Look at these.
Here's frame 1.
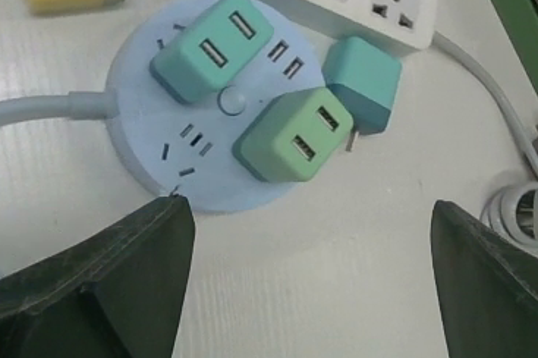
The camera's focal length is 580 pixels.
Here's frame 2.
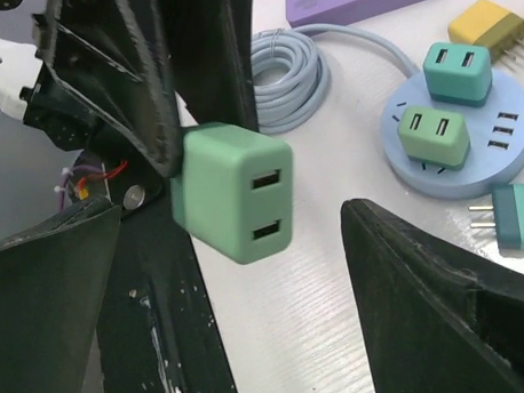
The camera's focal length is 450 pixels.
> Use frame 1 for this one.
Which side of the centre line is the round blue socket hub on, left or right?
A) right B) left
B
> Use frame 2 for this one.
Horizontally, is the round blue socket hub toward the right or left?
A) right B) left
A
